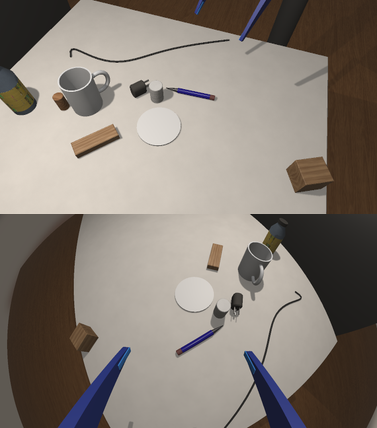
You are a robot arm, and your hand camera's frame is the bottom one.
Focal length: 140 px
Moving straight along its axis, the tool tip reaches the level of the coaster after 24.6 cm.
To line up with the cylinder, the gripper must shift right.
For alignment with the coaster, the direction of travel is right.
Depth aside, aligning with the mug needs a move of 15.8 cm to the right and 8.1 cm up.
From the fingertips, the distance to the marker comes to 19.0 cm.
From the hand's current position, the plug is to the right.
